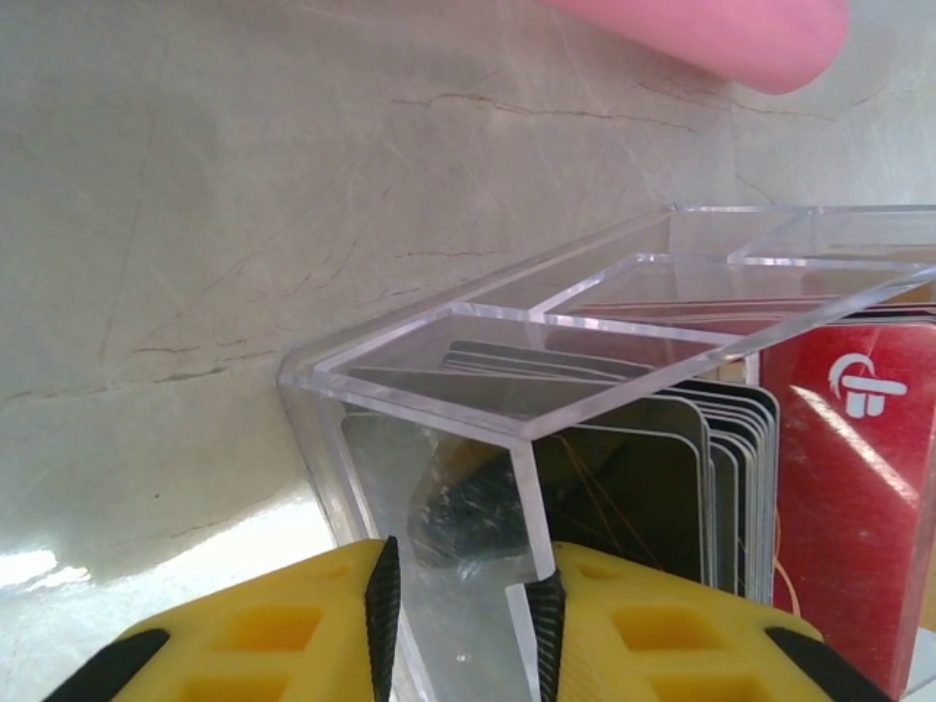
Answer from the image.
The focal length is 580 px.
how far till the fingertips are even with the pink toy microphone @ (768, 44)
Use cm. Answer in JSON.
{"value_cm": 5.2}

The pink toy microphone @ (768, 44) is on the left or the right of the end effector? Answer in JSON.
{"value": "right"}

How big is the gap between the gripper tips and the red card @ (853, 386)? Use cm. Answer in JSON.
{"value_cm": 6.4}

